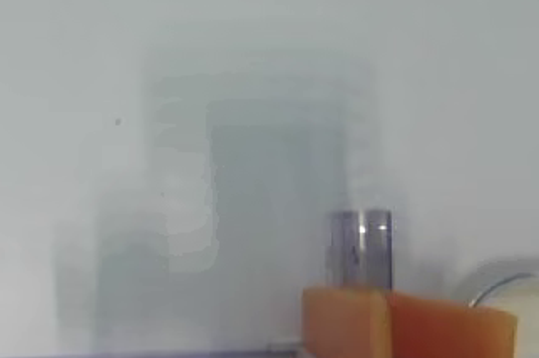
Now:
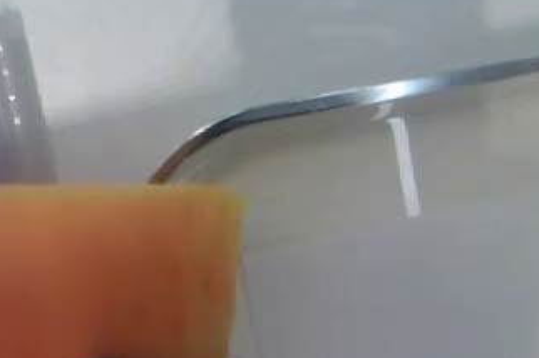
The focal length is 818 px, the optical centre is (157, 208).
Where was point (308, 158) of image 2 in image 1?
[519, 306]
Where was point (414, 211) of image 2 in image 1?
out of view
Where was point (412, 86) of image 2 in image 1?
out of view
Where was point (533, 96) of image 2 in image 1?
out of view
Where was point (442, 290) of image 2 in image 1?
out of view
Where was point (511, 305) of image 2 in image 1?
out of view
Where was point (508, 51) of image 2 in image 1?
out of view
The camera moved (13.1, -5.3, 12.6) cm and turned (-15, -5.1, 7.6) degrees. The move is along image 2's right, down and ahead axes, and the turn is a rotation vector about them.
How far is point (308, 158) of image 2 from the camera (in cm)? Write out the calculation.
Match in image 1: (519, 306)
Lens distortion: small
Corrected for the turn = (519, 306) rotated by (15, 5.1, -7.6) degrees = (610, 34)
Parallax in x = 610 - 308 = 302 px
Pixels from centre = 610 - 157 = 453 px
Depth = (focal length * move right - pixels from centre * move ahead) / parallax = (818 * 13.1 - 453 * 12.6) / 302 = (10715.8 - 5707.8) / 302 = 5008 / 302 = 16.6 cm
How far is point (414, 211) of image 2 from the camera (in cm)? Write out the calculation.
Match in image 1: out of view, so can't triangulate
Depth by eye ~ 17.2 cm
